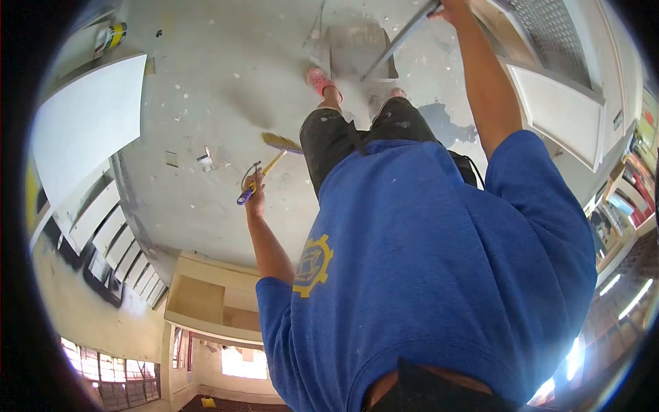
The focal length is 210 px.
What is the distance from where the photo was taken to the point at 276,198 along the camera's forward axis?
1749 mm

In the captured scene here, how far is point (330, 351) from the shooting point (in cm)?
16.6

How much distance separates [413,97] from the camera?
1.217m

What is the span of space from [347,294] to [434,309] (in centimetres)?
9.1

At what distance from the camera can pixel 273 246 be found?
1.573ft

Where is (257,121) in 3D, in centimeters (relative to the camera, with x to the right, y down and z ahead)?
(-56.5, -45.2, 115.8)

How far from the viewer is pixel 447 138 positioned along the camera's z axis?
1.444 m

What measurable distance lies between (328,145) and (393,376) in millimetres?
557

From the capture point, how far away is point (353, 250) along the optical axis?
230mm

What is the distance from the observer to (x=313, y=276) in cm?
25.3

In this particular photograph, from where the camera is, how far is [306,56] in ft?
3.107

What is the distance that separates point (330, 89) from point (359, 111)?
0.248 metres

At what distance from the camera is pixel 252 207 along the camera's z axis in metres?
0.505

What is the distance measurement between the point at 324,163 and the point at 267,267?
0.305 metres

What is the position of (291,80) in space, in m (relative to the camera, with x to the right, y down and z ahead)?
(-0.327, -0.642, 1.032)

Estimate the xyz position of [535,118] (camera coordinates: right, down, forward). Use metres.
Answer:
(1.424, -0.586, 1.062)
